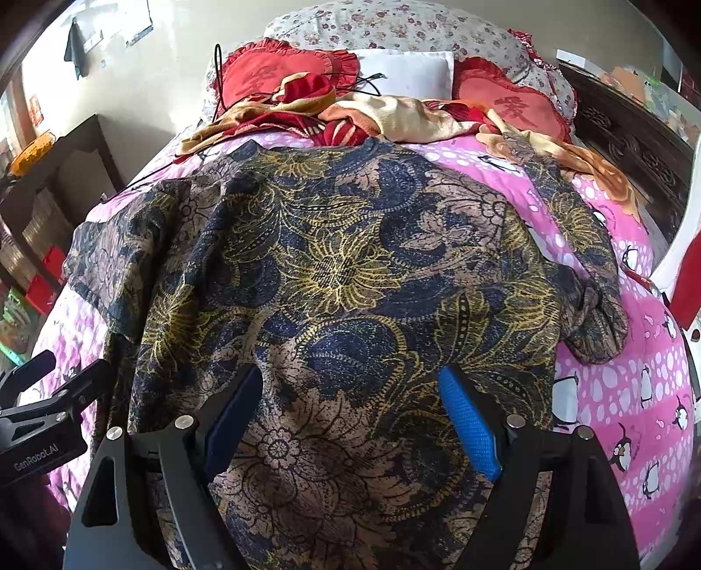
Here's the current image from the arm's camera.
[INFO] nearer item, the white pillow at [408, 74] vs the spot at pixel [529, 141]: The spot at pixel [529, 141].
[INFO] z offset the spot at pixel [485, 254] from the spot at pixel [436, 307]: 35 millimeters.
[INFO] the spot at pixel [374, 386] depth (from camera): 166 millimeters.
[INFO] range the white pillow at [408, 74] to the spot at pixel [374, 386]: 723 millimeters.
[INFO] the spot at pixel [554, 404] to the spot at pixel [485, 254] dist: 135 millimeters.
